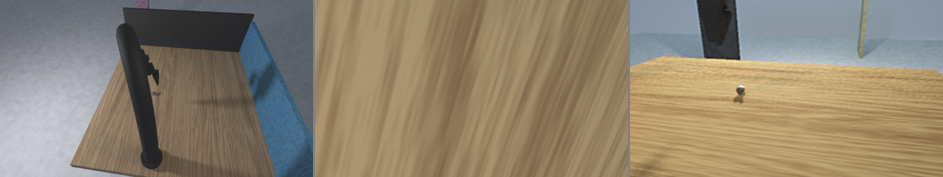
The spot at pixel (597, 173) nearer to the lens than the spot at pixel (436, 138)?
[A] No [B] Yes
[A] No
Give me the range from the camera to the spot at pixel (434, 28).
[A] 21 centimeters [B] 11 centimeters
[A] 21 centimeters
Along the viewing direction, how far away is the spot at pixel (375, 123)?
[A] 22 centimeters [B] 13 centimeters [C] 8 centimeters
[A] 22 centimeters
